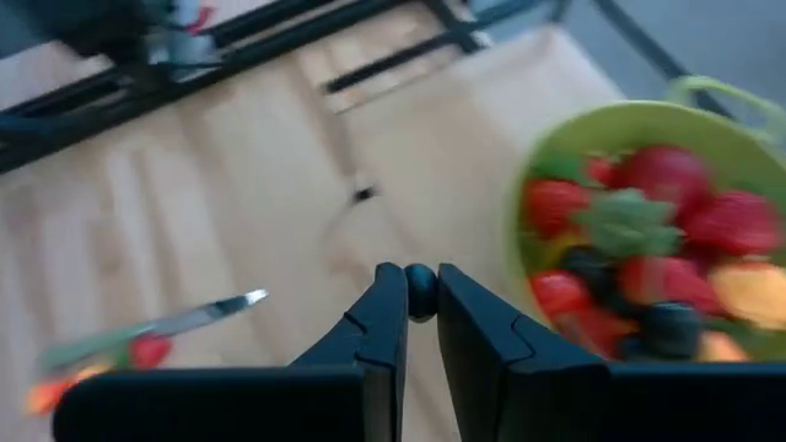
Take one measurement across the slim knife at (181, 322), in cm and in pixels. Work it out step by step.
True size ≈ 21.6 cm
Edge pixels: (40, 362), (258, 301)
Apparent size = √((258 - 40)² + (362 - 301)²) = 226 px
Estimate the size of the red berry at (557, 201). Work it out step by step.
True size ≈ 3.1 cm
Edge pixels: (528, 216), (584, 188)
Apparent size = √((584 - 528)² + (216 - 188)²) = 63 px
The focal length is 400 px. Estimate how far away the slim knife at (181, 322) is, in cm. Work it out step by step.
Distance from the camera = focal length × true size / apparent size = 400 × 21.6 / 226 = 38.2 cm
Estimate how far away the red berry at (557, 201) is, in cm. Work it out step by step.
Distance from the camera = focal length × true size / apparent size = 400 × 3.1 / 63 = 19.7 cm
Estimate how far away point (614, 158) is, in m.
0.215
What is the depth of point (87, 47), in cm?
39.6
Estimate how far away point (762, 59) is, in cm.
127.7
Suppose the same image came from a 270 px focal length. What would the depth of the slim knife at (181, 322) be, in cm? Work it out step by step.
Distance from the camera = focal length × true size / apparent size = 270 × 21.6 / 226 = 25.8 cm
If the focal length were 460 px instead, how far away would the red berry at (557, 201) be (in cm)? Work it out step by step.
Distance from the camera = focal length × true size / apparent size = 460 × 3.1 / 63 = 22.6 cm
